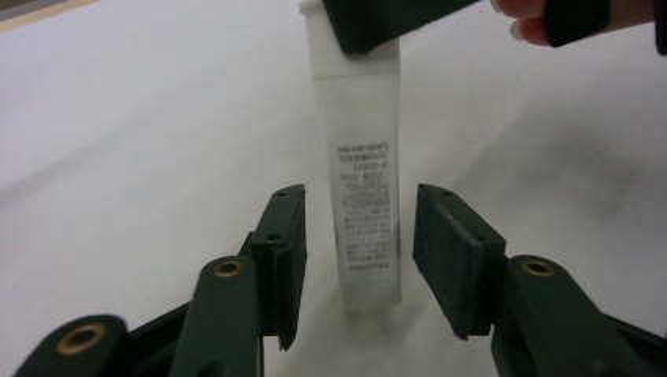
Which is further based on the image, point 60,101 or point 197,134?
point 60,101

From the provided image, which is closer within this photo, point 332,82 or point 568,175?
point 332,82

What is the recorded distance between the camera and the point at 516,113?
199 millimetres

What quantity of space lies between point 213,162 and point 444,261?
0.458 ft

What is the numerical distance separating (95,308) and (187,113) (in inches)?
4.77

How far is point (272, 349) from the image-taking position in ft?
0.40

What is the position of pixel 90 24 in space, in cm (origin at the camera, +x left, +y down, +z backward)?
(21.2, -14.4, -29.6)

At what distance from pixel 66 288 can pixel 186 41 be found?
8.04 inches

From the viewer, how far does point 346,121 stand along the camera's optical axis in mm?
89

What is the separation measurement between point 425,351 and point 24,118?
267 millimetres

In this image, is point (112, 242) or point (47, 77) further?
point (47, 77)

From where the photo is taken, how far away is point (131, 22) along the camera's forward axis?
0.971 ft

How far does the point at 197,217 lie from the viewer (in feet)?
0.53

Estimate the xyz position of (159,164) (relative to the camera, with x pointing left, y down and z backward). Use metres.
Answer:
(0.094, -0.013, -0.184)

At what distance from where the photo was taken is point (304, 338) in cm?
12.5

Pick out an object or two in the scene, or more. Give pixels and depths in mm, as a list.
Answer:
- white tube [362,195]: 85 mm

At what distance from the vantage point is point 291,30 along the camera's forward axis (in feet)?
0.90

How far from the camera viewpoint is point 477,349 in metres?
0.12
